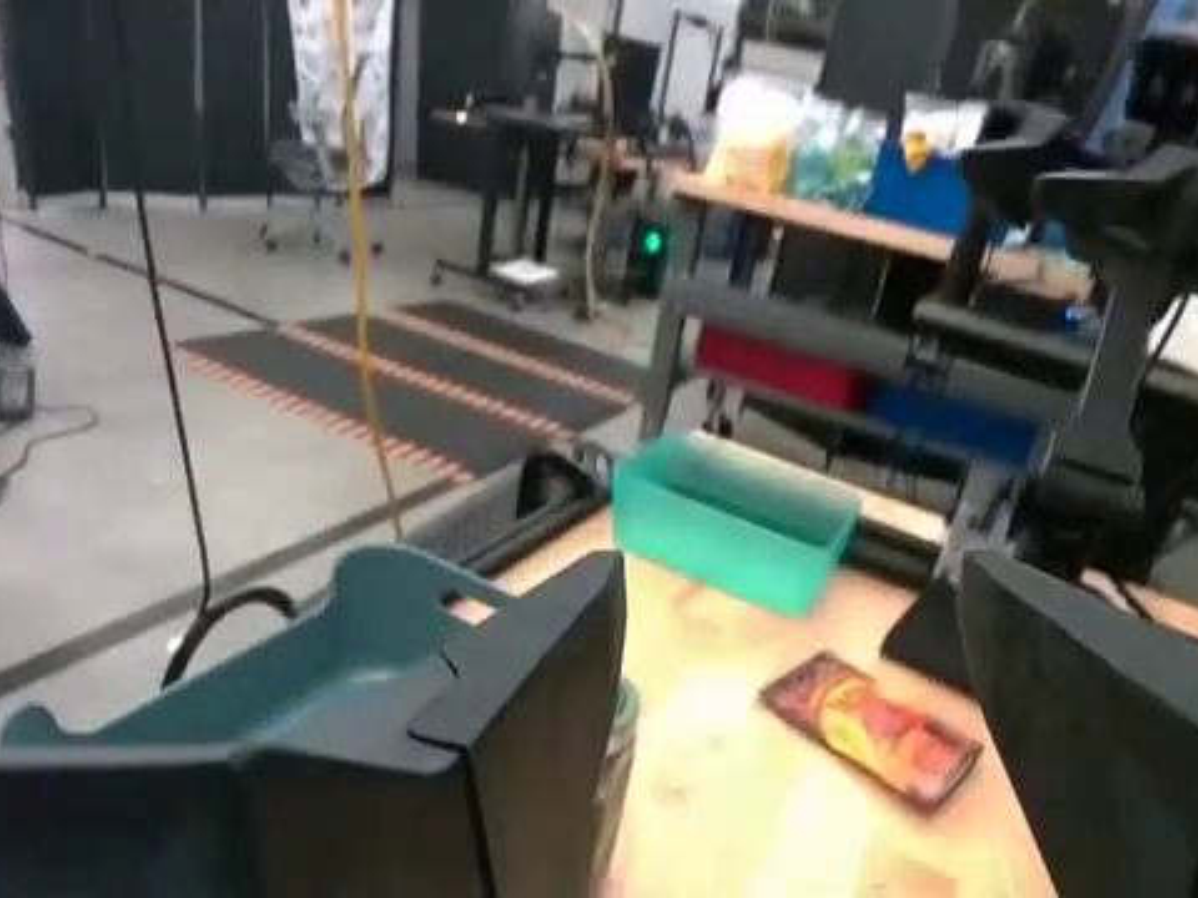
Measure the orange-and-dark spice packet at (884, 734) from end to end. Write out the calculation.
Real span ~ 12.4 cm
Endpoints: (789, 672), (958, 782)
Apparent span = sqrt((958 - 789)**2 + (782 - 672)**2) = 202 px
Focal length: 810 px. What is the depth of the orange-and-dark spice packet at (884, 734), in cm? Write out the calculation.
Distance from the camera = focal length * real span / apparent span = 810 * 12.4 / 202 = 49.7 cm
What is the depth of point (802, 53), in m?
4.924
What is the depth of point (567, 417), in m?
3.206
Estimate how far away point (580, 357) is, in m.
3.927
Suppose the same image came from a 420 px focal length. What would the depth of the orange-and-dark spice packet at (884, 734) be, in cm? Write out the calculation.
Distance from the camera = focal length * real span / apparent span = 420 * 12.4 / 202 = 25.8 cm
